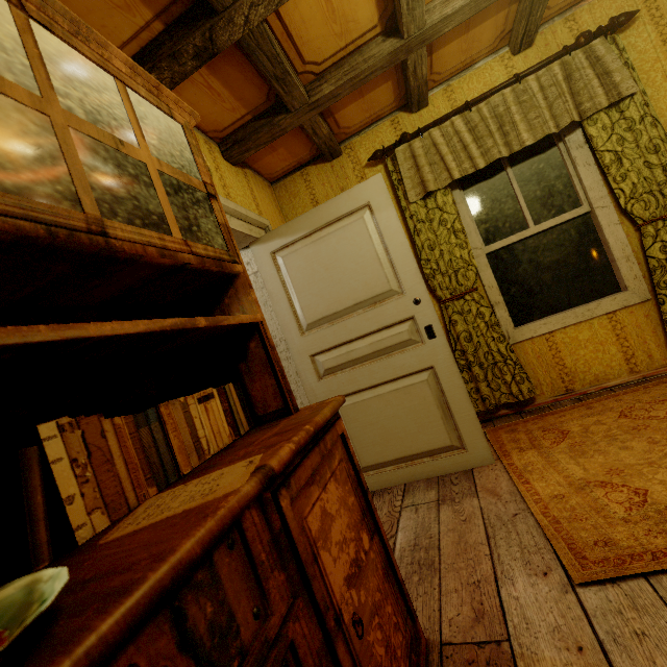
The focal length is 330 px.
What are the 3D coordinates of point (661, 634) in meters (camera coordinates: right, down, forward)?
(0.97, 0.89, 0.99)

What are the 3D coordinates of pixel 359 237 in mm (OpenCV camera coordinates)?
(180, -679, 2350)

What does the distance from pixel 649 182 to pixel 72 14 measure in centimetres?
341

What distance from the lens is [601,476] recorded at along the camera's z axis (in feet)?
5.63

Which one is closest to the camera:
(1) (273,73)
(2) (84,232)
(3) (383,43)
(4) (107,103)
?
(2) (84,232)

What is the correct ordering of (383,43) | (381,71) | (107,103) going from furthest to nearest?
(381,71) > (383,43) > (107,103)

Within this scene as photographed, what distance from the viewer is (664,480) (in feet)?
5.03

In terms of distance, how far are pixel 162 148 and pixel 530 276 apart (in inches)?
115

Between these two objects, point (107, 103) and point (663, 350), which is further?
point (663, 350)

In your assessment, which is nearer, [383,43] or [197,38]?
[197,38]

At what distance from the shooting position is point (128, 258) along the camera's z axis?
826mm

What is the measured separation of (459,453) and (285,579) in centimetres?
189

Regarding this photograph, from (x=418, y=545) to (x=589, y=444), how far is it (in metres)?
1.23

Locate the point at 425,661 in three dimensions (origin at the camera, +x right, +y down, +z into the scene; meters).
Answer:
(0.31, 1.10, 1.12)

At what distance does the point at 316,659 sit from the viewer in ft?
2.13

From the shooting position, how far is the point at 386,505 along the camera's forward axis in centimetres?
226

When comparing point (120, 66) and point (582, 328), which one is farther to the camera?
point (582, 328)

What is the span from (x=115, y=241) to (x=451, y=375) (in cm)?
203

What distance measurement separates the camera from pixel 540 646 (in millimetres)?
1073

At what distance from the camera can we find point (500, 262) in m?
2.96

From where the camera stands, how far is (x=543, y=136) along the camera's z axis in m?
2.55

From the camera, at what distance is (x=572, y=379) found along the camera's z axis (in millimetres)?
2787

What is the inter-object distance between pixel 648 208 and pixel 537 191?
0.76 metres
